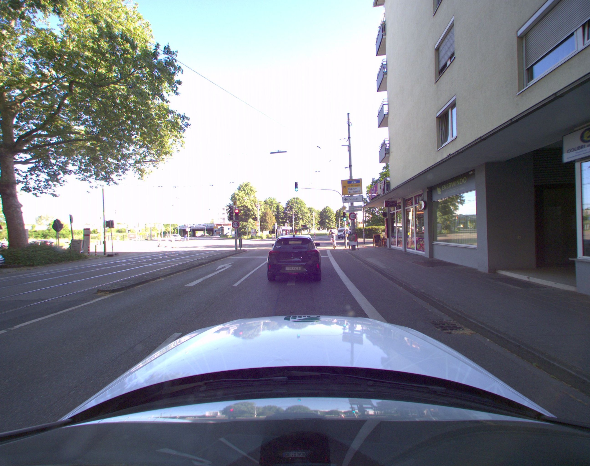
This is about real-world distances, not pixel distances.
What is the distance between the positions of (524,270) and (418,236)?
18.5 feet

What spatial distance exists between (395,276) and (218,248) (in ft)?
62.9

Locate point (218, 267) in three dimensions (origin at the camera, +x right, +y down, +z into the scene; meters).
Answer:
(-3.62, 1.57, 9.88)

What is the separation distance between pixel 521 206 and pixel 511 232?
79 cm

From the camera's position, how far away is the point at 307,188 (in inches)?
802

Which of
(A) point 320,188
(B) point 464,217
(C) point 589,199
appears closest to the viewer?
(C) point 589,199

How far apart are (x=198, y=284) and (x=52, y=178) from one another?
65.8ft

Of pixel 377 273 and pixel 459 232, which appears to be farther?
pixel 459 232

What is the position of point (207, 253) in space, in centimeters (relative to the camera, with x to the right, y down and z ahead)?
(-718, 166, 1725)

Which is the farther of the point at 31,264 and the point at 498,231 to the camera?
the point at 31,264

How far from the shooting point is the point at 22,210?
14.0 meters

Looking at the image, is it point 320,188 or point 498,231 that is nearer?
point 498,231

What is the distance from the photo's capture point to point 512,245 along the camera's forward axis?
20.8 feet

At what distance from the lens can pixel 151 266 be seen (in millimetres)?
10508

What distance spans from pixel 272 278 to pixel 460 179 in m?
7.29

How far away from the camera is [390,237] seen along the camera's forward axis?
15979mm

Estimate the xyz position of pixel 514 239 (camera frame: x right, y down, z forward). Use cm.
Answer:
(618, 22, 634)

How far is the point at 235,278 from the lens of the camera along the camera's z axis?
7348 mm

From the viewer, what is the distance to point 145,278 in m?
7.00

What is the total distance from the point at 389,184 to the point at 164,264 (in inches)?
609

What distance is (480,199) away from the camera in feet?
21.6

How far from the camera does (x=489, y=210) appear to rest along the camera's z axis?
21.0 ft

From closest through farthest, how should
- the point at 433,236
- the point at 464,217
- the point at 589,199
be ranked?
the point at 589,199
the point at 464,217
the point at 433,236
